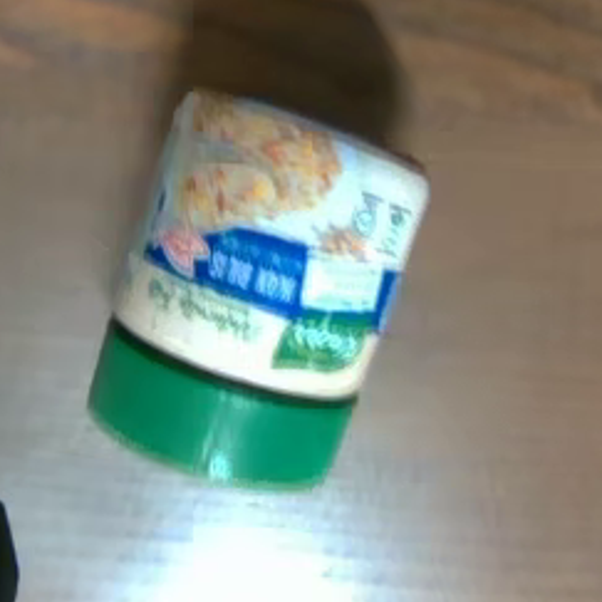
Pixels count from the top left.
Operator: Distance of the green-lidded jar near (261, 276) from the lens, in centimeters? Return JSON.
Robot: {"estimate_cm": 17.3}
Operator: Width of the green-lidded jar near (261, 276) greater than 4 cm? Return JSON.
Robot: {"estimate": true}
